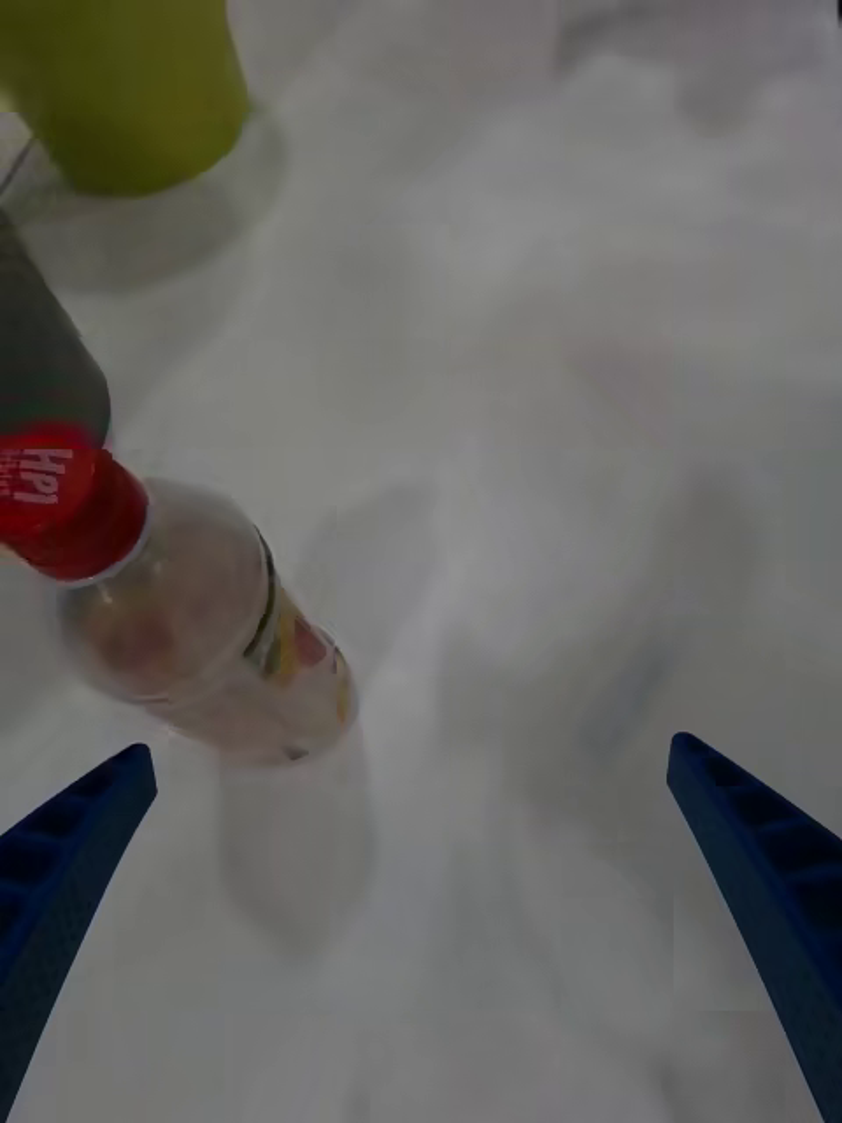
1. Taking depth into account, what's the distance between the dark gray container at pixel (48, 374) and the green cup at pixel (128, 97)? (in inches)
8.7 inches
